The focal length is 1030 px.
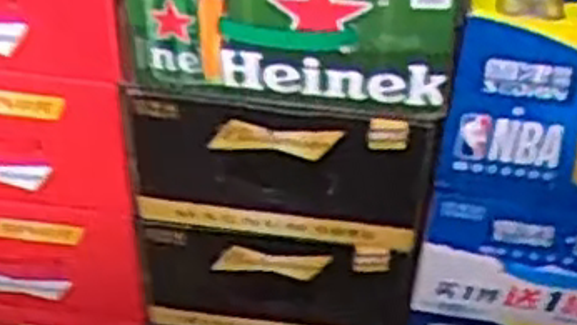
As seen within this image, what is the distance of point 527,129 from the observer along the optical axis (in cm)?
88.8

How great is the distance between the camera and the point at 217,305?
1.11 meters

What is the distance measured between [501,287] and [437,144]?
197mm

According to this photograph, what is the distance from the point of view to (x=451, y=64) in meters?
0.83

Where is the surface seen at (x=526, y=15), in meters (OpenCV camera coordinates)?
(0.188, -0.116, 0.799)

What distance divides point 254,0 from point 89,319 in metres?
0.51

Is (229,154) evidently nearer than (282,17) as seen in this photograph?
No

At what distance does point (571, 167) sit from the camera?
2.995ft

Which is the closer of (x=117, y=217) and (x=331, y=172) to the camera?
(x=331, y=172)

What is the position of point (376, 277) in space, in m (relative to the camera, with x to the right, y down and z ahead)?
(0.088, 0.116, 1.037)

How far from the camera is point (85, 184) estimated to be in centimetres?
101.8

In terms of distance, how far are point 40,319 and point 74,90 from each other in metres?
0.35

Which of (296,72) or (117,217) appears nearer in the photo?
(296,72)

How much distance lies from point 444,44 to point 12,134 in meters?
0.43

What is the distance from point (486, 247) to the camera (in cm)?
98.1

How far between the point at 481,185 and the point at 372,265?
0.15 meters

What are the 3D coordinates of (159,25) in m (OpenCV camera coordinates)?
(-0.106, -0.113, 0.847)

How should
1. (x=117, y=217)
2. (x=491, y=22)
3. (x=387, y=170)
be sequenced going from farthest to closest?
(x=117, y=217), (x=387, y=170), (x=491, y=22)

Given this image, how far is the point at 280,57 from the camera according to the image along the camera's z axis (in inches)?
33.22

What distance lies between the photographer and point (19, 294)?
115.4cm

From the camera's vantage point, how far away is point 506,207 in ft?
3.10

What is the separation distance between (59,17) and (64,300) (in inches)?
15.48

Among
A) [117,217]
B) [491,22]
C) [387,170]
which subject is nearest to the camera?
[491,22]
